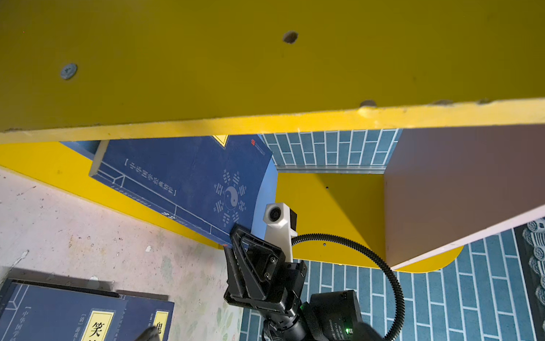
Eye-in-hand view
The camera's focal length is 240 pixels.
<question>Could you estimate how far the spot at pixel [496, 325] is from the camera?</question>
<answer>0.711 meters.</answer>
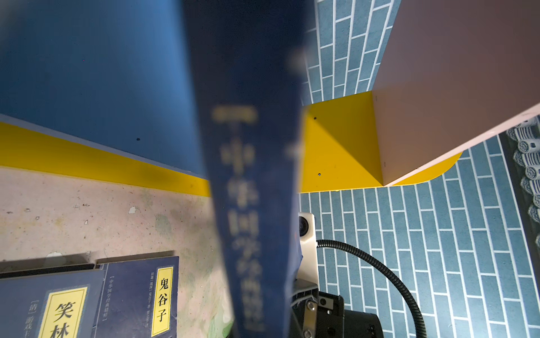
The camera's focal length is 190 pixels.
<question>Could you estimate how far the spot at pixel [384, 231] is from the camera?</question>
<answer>0.681 meters.</answer>
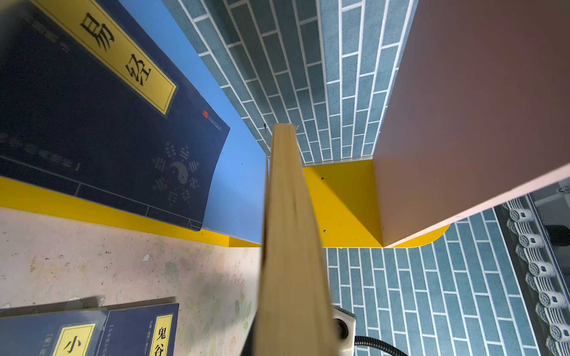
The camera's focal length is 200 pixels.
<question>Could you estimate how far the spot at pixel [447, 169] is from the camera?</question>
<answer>0.170 meters.</answer>
